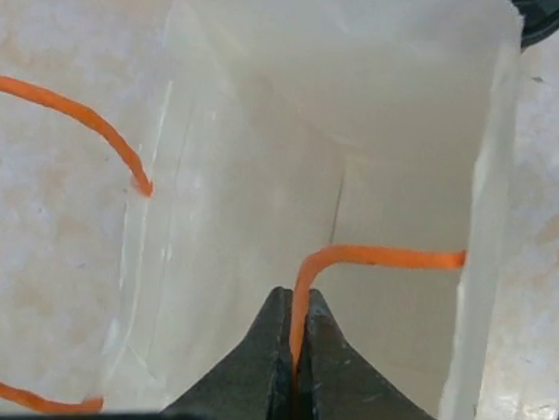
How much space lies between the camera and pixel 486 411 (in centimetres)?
42.8

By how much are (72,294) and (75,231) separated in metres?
0.05

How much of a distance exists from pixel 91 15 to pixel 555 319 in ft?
1.37

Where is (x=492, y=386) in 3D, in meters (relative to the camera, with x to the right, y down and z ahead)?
(0.146, 0.122, 0.429)

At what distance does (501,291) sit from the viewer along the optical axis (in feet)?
1.43

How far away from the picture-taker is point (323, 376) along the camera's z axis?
9.1cm

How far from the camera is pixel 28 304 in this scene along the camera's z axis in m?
0.49

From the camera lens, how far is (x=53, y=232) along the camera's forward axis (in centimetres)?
49.6

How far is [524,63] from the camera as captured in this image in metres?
0.45

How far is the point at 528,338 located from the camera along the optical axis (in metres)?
0.43

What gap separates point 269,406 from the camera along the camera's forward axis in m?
0.08

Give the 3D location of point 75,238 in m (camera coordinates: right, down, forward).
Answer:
(-0.157, 0.022, 0.492)

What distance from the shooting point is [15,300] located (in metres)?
0.49

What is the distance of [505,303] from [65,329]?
325 mm

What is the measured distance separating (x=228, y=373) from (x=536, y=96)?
0.41 meters

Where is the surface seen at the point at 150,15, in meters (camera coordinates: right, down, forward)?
(-0.101, -0.153, 0.504)
